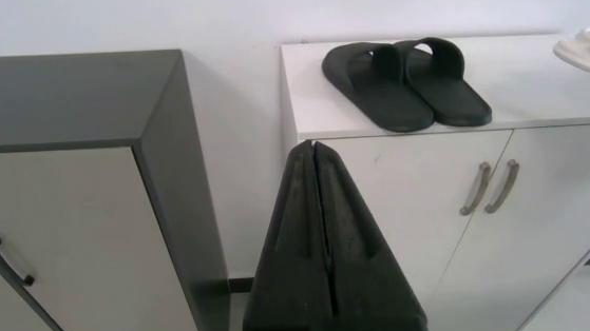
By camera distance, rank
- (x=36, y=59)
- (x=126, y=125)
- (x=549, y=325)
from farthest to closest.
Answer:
1. (x=549, y=325)
2. (x=36, y=59)
3. (x=126, y=125)

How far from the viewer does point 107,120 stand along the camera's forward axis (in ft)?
1.18

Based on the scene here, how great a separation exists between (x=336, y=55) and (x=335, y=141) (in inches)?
6.05

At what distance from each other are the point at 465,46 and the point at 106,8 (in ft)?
1.69

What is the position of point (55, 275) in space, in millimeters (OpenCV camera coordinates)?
(-312, 144, 435)

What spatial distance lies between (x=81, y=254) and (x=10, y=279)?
110 millimetres

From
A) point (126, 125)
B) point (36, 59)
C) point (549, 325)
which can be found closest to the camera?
point (126, 125)

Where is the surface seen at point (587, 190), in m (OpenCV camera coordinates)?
(0.357, 0.030, 0.426)

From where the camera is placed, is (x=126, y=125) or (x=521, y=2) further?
(x=521, y=2)

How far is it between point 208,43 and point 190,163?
185 mm

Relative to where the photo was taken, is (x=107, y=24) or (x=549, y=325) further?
(x=549, y=325)

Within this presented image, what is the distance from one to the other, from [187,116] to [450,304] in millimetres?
534

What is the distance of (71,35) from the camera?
0.49m

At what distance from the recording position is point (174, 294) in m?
0.48

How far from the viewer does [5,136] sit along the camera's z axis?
334 mm

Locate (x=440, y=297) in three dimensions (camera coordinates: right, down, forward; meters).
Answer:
(0.240, 0.219, 0.570)

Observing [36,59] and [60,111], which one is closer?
[60,111]

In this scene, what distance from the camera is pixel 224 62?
53.9 cm

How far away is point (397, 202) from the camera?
16.19 inches

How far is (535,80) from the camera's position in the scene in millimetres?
421

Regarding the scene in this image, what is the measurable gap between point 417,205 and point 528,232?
0.18 metres

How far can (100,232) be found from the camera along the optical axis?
39.3cm

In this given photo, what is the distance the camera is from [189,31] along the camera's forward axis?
504mm
